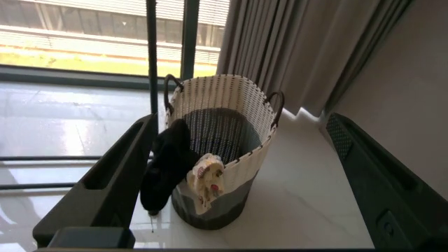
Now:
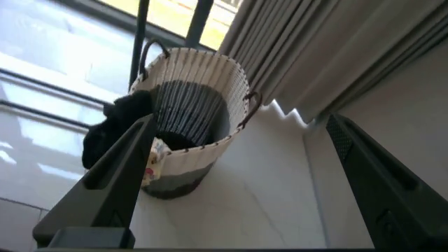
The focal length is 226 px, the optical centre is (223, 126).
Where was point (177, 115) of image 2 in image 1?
[201, 144]
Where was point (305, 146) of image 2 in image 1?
[324, 138]
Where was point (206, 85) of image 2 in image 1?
[220, 107]
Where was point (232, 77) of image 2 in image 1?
[242, 91]
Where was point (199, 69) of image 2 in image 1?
[210, 94]
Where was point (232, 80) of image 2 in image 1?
[243, 94]
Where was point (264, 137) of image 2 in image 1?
[284, 141]
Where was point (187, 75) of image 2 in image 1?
[202, 103]
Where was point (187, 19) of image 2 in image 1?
[178, 58]
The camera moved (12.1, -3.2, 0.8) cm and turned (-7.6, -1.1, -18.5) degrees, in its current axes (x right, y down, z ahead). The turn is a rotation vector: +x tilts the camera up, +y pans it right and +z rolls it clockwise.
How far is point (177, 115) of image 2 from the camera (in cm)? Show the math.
In image 1: (201, 144)
Lens distortion: small
With the camera's turn undone = (201, 144) rotated by (7.6, 1.1, 18.5) degrees = (206, 107)
Shift in x = 206 − 177 = 29 px
Pixels from centre = 206 − 223 = -17 px
Depth = (focal length × move right − pixels from centre × move ahead) ÷ shift = (226 × 12.1 − (-17) × 0.8) ÷ 29 = (2734.6 − (-13.6)) ÷ 29 = 2748.2 ÷ 29 = 94.8 cm
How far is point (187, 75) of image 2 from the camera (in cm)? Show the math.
In image 1: (202, 103)
Lens distortion: small
With the camera's turn undone = (202, 103) rotated by (7.6, 1.1, 18.5) degrees = (219, 68)
Shift in x = 219 − 187 = 32 px
Pixels from centre = 219 − 223 = -4 px
Depth = (focal length × move right − pixels from centre × move ahead) ÷ shift = (226 × 12.1 − (-4) × 0.8) ÷ 32 = (2734.6 − (-3.2)) ÷ 32 = 2737.8 ÷ 32 = 85.6 cm
